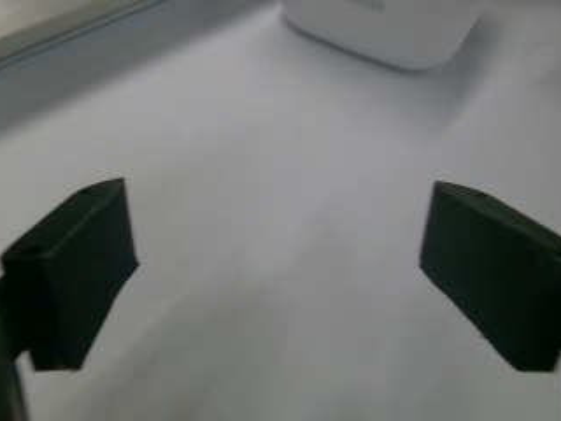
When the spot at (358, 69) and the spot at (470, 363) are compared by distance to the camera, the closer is the spot at (470, 363).
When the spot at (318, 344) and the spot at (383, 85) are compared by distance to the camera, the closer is the spot at (318, 344).
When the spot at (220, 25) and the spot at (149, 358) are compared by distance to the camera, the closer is the spot at (149, 358).
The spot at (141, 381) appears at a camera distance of 4.6 inches.
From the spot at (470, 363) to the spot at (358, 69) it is 6.2 inches.
